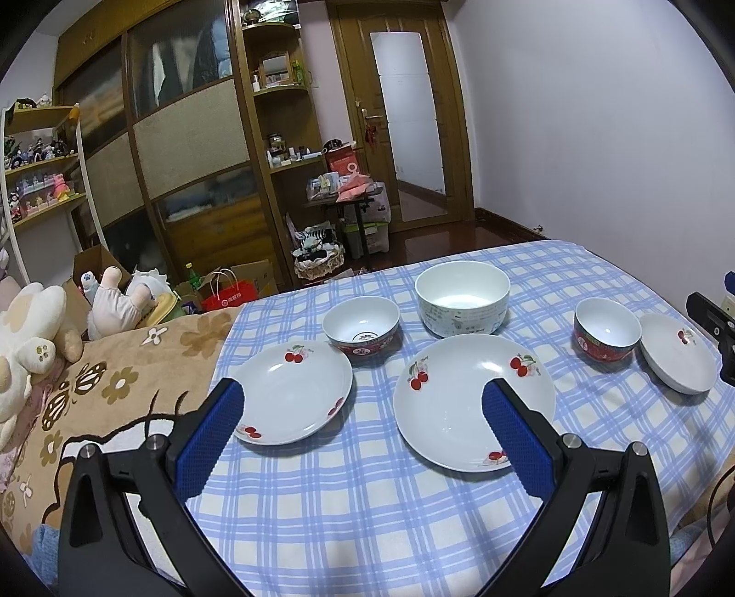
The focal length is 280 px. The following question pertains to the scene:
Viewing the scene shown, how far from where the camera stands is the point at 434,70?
1.60m

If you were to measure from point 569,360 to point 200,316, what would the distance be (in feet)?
2.39

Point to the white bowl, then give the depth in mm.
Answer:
(463, 296), 473 mm

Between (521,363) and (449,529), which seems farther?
(521,363)

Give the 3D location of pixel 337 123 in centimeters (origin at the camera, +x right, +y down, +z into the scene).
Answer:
(-18.2, -123.2, 171.0)

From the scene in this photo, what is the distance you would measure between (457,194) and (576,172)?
44.58 inches

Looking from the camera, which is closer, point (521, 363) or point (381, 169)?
point (521, 363)

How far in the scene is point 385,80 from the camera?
1638mm

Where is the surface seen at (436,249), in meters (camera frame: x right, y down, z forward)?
(0.492, -0.334, 1.857)

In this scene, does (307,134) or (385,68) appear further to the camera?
(385,68)

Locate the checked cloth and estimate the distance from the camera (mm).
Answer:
(348,514), 213 mm

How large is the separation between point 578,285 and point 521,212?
5.094ft

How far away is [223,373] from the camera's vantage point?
0.41 meters

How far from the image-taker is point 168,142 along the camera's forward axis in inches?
41.28

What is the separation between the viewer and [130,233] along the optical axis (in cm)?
129.8

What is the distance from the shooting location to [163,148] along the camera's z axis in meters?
1.06

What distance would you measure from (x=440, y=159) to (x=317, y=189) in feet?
3.84

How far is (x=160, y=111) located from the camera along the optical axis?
952 mm

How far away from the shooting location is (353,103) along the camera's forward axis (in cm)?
165.2
